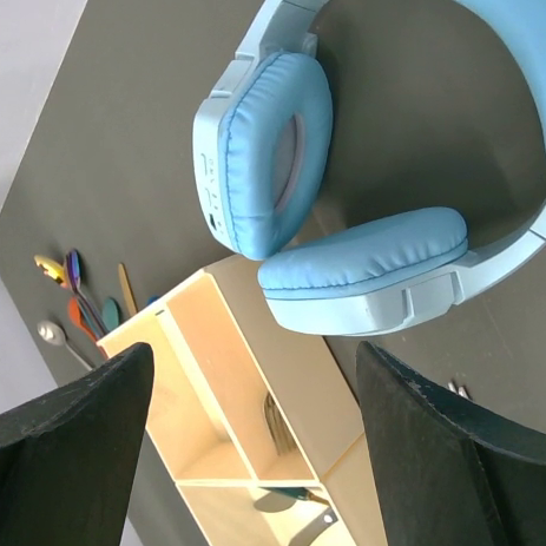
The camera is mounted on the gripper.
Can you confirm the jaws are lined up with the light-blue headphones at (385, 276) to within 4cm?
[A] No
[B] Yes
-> A
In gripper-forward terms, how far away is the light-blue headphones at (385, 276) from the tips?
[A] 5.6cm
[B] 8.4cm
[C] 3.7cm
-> A
